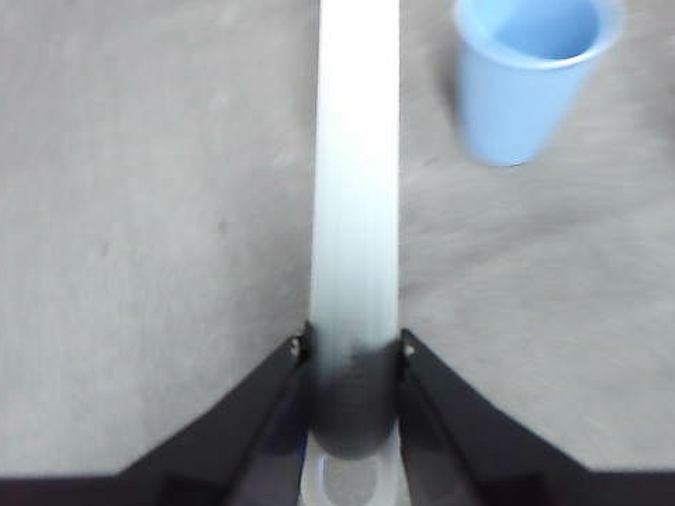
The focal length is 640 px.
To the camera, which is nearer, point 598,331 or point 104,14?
point 598,331

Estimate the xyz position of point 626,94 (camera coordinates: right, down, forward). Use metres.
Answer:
(0.206, -0.113, 0.449)

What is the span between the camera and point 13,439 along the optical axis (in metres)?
0.354

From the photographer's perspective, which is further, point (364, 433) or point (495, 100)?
point (495, 100)

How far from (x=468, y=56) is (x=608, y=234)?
0.144 meters

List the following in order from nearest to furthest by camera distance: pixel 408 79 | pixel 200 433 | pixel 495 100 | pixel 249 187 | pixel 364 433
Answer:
pixel 200 433, pixel 364 433, pixel 495 100, pixel 249 187, pixel 408 79

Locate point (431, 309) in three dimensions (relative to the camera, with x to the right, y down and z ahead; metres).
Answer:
(0.055, 0.034, 0.377)

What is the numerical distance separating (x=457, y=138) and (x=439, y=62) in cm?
7.3

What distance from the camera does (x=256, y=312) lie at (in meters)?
0.381

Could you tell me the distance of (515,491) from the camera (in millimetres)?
67

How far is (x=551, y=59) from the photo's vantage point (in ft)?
1.308

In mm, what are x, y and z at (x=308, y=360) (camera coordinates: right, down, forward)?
(-5, 21, 123)

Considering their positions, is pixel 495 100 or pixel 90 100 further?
pixel 90 100

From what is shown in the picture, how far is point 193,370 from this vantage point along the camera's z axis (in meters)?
0.366

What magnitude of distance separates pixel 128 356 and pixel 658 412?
29.4 centimetres

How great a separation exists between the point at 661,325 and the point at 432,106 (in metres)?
0.207

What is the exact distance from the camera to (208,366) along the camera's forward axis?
36.7cm

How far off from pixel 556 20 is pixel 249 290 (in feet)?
0.814

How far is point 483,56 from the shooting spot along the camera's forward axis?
339mm

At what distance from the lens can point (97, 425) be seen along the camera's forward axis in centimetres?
35.5

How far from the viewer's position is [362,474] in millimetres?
126

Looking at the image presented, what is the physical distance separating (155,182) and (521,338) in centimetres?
25.5

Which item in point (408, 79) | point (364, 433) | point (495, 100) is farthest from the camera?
point (408, 79)
